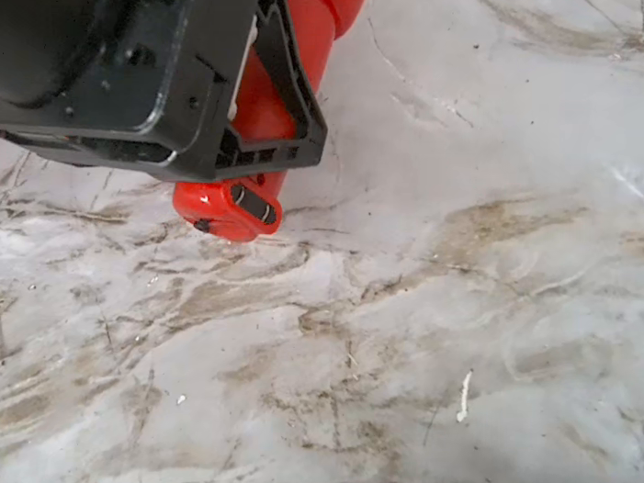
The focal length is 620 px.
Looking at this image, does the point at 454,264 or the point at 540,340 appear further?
the point at 454,264

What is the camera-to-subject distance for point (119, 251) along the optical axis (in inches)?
11.66

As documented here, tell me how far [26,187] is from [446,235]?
22.8cm

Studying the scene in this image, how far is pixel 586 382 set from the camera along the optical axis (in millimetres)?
232

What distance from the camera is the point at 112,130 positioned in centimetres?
13.5

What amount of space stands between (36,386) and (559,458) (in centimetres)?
21.0

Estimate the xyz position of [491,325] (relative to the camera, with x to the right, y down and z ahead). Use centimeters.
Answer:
(6.4, 3.0, 24.8)

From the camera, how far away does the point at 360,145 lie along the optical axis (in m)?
0.310

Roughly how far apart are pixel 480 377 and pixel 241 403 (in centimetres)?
9.2

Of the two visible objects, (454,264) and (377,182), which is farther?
(377,182)

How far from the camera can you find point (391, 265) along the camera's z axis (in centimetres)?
26.9

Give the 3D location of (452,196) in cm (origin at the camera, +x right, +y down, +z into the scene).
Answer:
(5.7, -1.9, 28.5)

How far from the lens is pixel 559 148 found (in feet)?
0.953

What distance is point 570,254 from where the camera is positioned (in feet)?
0.855

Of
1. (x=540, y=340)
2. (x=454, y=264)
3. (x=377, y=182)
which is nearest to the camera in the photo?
(x=540, y=340)

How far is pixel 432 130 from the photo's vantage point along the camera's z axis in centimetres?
30.8

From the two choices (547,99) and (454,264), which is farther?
(547,99)

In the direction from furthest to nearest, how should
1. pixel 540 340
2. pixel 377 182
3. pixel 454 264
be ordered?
1. pixel 377 182
2. pixel 454 264
3. pixel 540 340

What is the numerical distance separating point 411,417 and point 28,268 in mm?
199

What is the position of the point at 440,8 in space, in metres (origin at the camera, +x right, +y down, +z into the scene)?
(0.065, -0.123, 0.356)

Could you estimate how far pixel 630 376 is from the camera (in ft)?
0.757

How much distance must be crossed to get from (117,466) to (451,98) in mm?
222

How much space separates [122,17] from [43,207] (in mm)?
210
